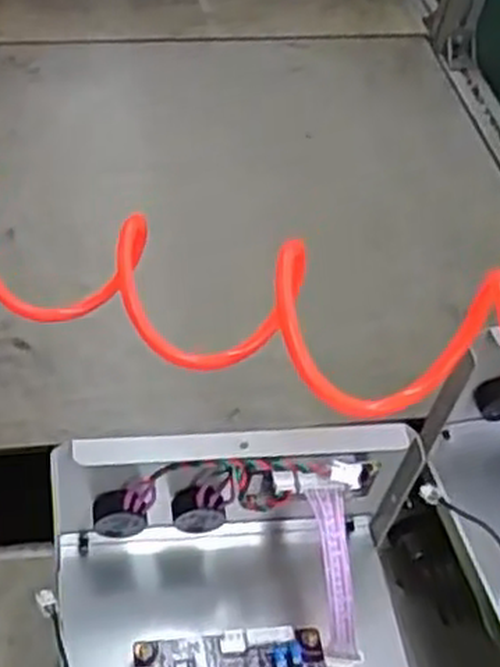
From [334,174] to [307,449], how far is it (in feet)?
1.995

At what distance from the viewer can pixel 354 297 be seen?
91.3cm

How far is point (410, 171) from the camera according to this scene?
974 mm

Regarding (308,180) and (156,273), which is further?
(308,180)

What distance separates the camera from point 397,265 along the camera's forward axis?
92.0 cm

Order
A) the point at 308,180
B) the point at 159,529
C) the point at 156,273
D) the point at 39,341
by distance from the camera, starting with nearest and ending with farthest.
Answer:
the point at 159,529 < the point at 39,341 < the point at 156,273 < the point at 308,180

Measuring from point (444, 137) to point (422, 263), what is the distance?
17.7 cm

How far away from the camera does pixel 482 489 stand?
61.8 cm

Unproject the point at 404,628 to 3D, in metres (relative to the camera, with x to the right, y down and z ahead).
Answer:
(0.114, 0.220, 0.674)

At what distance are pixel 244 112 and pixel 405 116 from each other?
0.612ft

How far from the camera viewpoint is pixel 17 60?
1.059m

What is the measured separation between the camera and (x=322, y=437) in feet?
1.405

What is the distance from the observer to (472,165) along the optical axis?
0.963 meters

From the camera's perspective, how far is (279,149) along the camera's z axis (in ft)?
3.281

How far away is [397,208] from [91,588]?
1.901 ft

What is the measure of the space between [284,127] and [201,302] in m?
0.248

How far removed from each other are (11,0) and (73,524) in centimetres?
90.3

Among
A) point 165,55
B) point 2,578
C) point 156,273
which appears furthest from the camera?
point 165,55

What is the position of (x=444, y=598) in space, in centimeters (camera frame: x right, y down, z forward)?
(14.4, 19.8, 67.8)

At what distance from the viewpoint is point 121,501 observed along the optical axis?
44.1 centimetres

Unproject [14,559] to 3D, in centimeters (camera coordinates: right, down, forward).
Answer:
(-18.0, 17.3, 66.4)

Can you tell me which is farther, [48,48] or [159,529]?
[48,48]

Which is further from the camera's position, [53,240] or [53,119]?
[53,119]
